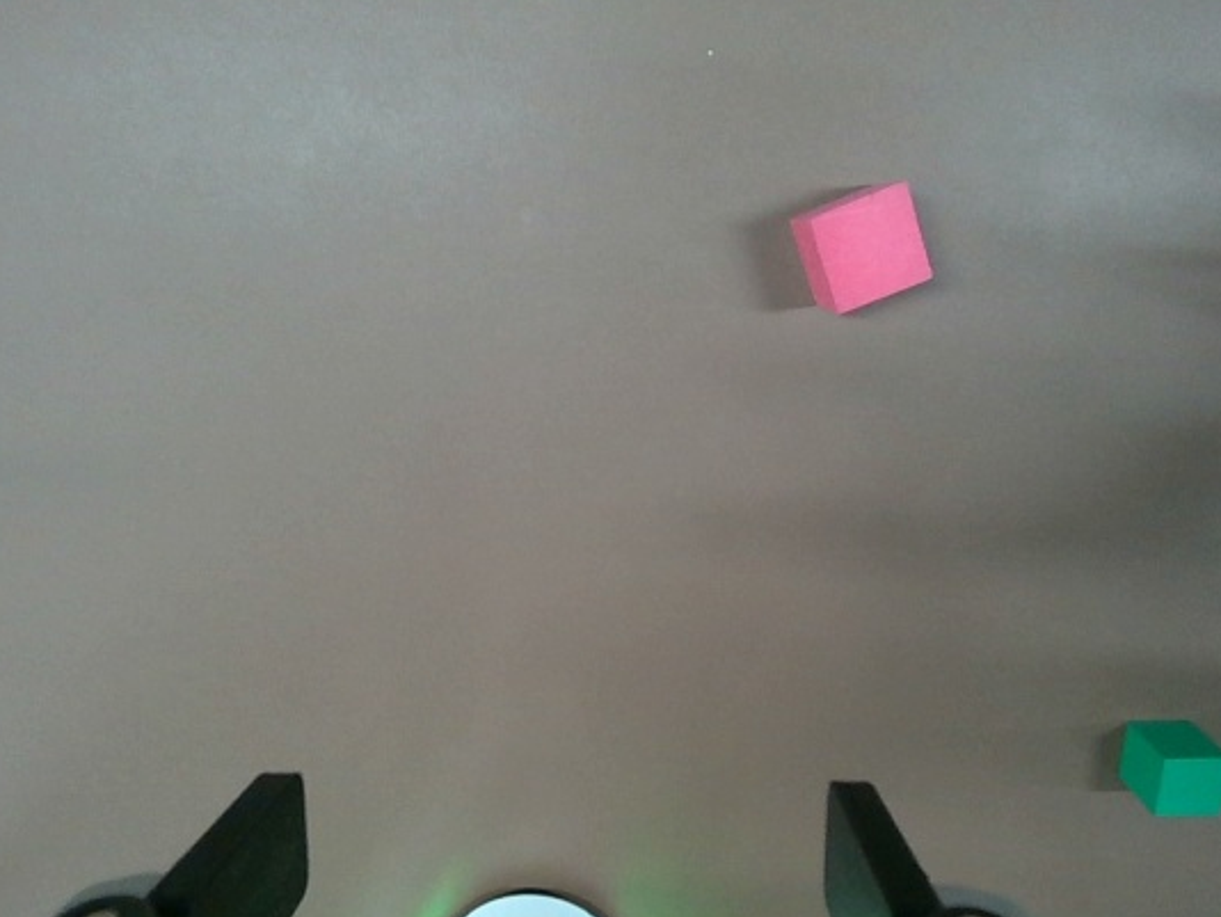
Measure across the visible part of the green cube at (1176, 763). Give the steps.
True span ≈ 6.9 cm
Opposite edges: (1176, 721), (1176, 815)
Apparent span = 815 − 721 = 94 px
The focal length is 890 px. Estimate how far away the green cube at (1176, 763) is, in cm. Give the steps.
Distance from the camera = focal length × true span / apparent span = 890 × 6.9 / 94 = 65.3 cm
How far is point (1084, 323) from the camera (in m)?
0.589
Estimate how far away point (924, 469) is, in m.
0.618
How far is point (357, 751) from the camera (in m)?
0.680
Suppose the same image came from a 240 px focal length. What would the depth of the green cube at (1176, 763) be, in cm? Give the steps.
Distance from the camera = focal length × true span / apparent span = 240 × 6.9 / 94 = 17.6 cm
